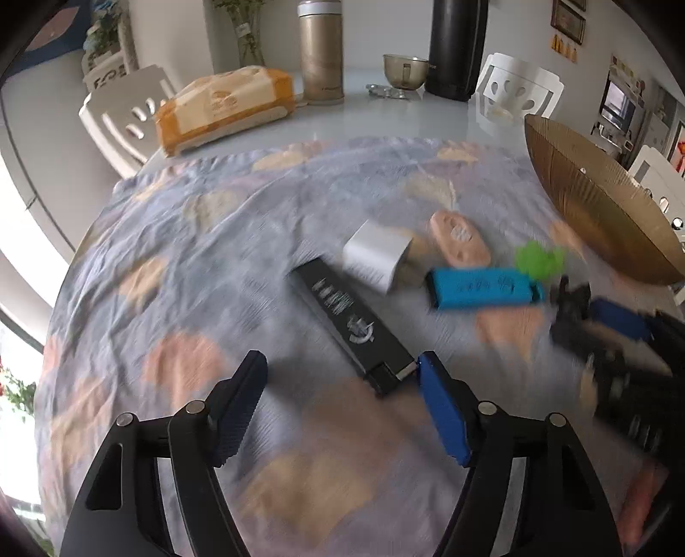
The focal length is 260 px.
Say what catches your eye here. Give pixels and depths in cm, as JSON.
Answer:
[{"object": "pink oval case", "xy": [460, 240], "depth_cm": 15.8}, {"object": "tissue pack", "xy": [227, 109], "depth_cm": 26.5}, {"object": "green toy", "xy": [540, 259], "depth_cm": 12.2}, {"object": "blue box", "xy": [482, 288], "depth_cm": 13.5}, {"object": "white charger", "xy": [377, 255], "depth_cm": 13.1}, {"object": "black flat box", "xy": [349, 321], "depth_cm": 12.6}]

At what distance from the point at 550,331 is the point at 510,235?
8.8cm

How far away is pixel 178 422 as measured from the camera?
0.059m

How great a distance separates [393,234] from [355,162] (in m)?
0.128

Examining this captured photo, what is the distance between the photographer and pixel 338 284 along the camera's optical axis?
0.454ft

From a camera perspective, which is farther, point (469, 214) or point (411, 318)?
point (469, 214)

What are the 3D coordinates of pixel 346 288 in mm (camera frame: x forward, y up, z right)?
(137, -1, 4)

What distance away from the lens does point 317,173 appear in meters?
0.216

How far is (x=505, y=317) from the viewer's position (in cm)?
13.6

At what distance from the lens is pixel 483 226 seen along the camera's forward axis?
0.182 meters

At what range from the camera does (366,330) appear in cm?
12.3

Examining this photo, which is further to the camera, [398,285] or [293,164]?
[293,164]

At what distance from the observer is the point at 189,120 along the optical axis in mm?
248

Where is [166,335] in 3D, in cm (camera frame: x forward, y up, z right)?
(13.0, -2.9, -10.2)

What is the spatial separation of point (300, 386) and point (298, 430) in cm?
2.2

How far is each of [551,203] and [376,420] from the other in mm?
281

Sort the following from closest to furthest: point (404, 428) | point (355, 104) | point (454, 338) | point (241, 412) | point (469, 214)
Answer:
point (241, 412) < point (404, 428) < point (454, 338) < point (469, 214) < point (355, 104)

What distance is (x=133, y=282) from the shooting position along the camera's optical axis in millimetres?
152
